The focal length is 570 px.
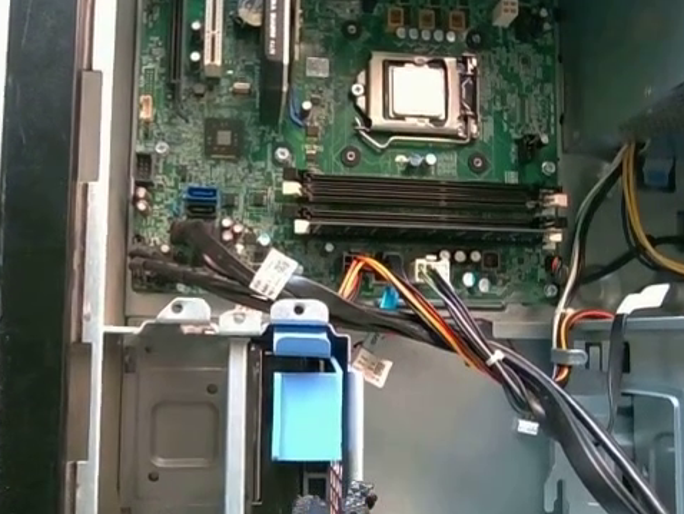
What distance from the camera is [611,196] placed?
0.355 metres

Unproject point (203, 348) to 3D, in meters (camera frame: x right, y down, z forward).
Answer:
(-0.077, 0.051, 0.308)

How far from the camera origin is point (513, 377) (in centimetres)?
26.8

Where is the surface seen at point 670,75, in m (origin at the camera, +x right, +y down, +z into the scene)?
(0.150, -0.083, 0.277)

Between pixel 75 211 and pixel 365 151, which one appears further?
pixel 365 151

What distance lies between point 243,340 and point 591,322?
20.6 cm

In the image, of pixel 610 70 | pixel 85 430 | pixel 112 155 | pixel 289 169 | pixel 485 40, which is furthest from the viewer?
pixel 485 40

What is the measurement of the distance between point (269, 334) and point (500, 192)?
0.204 m

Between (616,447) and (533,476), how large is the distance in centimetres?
11.2

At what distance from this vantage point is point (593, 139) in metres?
0.341

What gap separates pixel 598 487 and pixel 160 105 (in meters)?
0.278

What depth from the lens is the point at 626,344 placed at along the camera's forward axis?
278 mm

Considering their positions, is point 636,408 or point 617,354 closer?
point 617,354

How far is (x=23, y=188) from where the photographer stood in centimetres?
14.2

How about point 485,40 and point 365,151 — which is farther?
point 485,40

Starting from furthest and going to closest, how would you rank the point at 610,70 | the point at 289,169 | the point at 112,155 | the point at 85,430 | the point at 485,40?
the point at 485,40 → the point at 610,70 → the point at 289,169 → the point at 112,155 → the point at 85,430

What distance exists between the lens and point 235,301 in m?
0.249

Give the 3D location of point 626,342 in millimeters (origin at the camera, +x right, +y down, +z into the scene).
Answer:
(135, 41, 278)

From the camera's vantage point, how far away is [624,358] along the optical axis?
0.279 metres

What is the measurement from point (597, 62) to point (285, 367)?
0.887 feet

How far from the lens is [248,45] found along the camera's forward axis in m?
0.323

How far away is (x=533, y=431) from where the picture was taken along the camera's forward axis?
0.335m

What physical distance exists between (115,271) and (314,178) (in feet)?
0.377
